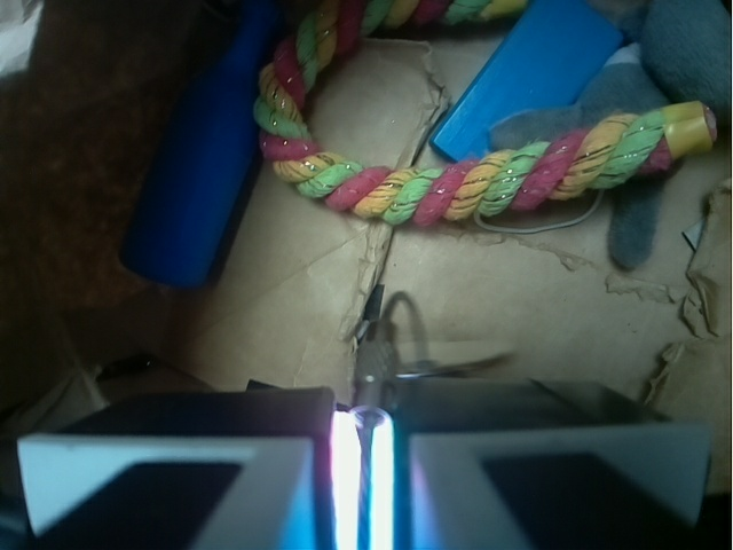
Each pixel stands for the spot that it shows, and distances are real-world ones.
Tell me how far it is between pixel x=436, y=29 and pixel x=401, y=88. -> 2.4 centimeters.
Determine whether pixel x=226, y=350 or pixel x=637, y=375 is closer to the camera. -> Pixel x=637, y=375.
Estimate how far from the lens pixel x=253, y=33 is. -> 13.4 centimeters.
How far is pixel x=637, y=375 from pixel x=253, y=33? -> 18.1 centimeters.
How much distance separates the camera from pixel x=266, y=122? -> 13.1 centimeters.
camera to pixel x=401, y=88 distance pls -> 13.5 centimeters.
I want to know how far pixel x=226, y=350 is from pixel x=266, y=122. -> 9.3 centimeters.
